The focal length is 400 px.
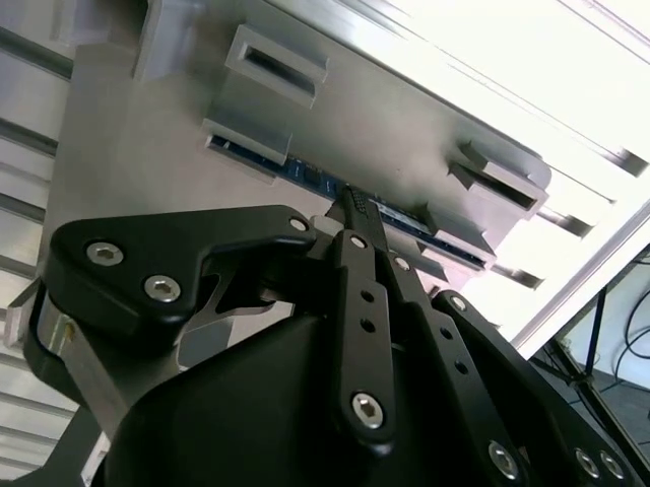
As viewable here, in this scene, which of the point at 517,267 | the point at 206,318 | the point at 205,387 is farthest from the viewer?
the point at 517,267

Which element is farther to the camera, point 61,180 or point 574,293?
point 574,293

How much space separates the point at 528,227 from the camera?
216mm

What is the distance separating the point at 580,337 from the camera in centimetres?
123.9

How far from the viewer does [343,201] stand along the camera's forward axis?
0.157 m

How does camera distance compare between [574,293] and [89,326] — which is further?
[574,293]

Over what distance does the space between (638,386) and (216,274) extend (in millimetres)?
1831

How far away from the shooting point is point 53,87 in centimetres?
17.5

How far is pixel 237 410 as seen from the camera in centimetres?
6.3

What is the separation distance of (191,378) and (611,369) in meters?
1.689

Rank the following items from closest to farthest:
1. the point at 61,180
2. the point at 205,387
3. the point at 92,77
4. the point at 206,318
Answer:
the point at 205,387
the point at 206,318
the point at 92,77
the point at 61,180

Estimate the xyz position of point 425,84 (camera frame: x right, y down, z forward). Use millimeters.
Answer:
(45, -68, 176)

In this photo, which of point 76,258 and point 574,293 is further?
point 574,293

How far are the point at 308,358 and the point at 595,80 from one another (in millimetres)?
185

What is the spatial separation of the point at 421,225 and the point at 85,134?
15.9 centimetres

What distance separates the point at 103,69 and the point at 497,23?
16.5 centimetres

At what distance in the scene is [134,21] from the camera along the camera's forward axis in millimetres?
149

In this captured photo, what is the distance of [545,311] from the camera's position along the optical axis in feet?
0.810

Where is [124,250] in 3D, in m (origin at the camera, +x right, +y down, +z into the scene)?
(-0.040, 0.002, 0.080)

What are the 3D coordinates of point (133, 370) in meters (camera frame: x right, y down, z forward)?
(-0.034, 0.023, 0.071)

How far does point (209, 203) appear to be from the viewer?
7.76 inches

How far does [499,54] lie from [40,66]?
19.8cm

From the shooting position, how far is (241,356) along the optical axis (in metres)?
0.073
